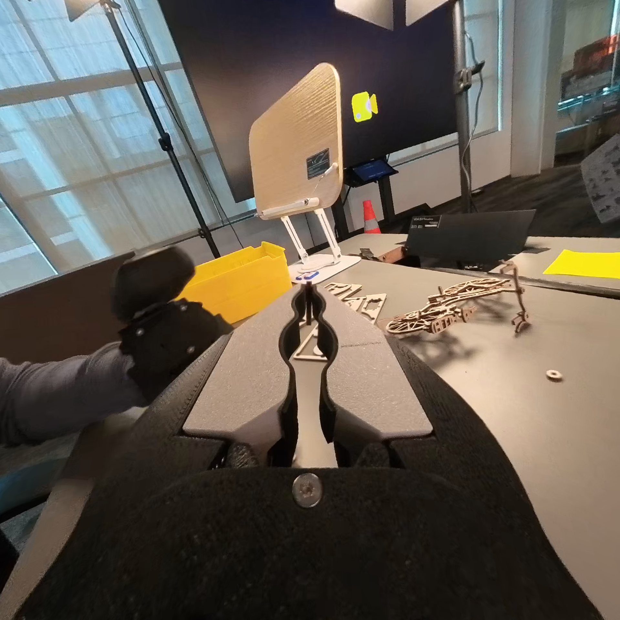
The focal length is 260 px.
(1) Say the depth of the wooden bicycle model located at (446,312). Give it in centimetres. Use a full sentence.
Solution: The camera sees the wooden bicycle model located at (446,312) at a depth of 28.5 cm.
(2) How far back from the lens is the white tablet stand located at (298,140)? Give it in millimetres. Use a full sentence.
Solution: From the lens, the white tablet stand located at (298,140) is about 544 mm away.
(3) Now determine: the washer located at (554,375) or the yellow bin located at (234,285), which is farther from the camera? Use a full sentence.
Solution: Between the washer located at (554,375) and the yellow bin located at (234,285), the greater distance from the camera belongs to the yellow bin.
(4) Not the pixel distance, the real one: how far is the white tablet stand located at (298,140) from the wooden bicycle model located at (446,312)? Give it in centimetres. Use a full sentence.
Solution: From the white tablet stand located at (298,140) to the wooden bicycle model located at (446,312) it is 47.3 cm.
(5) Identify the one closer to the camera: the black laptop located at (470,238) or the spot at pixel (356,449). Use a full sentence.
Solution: In the comparison between the black laptop located at (470,238) and the spot at pixel (356,449), the closer to the camera is the spot at pixel (356,449).
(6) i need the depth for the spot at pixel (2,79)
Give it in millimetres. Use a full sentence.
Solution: The spot at pixel (2,79) appears at a camera distance of 1922 mm.
